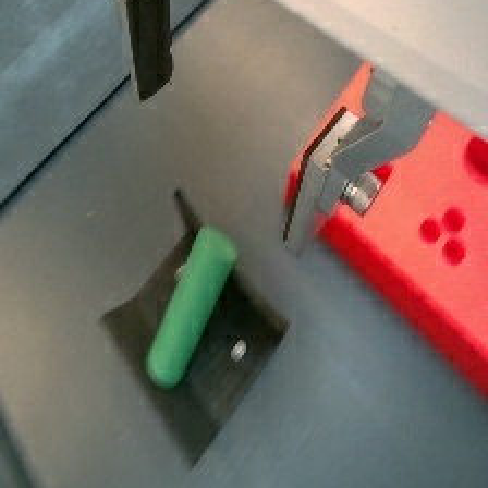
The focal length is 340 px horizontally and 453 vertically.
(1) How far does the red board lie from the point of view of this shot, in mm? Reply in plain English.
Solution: The red board appears at a camera distance of 271 millimeters.
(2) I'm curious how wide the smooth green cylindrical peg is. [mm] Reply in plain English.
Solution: Side to side, the width of the smooth green cylindrical peg is about 33 millimeters.
